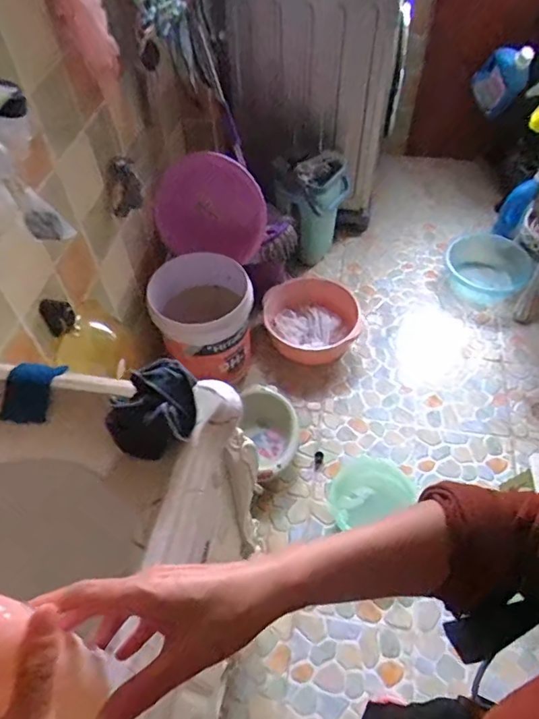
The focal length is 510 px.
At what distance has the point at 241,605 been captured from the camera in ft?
1.045

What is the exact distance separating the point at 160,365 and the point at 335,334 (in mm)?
1183

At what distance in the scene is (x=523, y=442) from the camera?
157.3 cm

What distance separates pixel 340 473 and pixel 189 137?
1085 mm

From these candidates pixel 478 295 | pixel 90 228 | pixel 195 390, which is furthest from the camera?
pixel 478 295

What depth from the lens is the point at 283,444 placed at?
5.178 feet

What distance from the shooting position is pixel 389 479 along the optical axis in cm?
149.0

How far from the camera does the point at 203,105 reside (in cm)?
140.6

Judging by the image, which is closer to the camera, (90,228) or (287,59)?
(90,228)

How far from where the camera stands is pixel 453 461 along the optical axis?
1545 mm

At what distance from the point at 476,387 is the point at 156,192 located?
4.121 feet

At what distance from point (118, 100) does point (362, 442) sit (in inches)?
45.23

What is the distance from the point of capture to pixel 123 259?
1397 mm

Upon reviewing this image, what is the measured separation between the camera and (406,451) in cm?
157.2

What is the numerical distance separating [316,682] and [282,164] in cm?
159.0

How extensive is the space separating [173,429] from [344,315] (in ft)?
4.066

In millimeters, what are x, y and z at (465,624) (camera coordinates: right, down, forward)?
(144, 194, 375)

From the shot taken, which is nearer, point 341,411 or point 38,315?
point 38,315

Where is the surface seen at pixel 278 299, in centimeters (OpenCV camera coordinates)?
(3.2, -20.9, 179.3)

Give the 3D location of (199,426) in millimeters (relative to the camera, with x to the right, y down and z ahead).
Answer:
(-92, 89, 676)

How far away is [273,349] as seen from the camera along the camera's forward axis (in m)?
1.670

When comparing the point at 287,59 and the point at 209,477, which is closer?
the point at 209,477

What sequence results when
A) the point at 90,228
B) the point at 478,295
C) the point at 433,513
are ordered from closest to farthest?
the point at 433,513
the point at 90,228
the point at 478,295
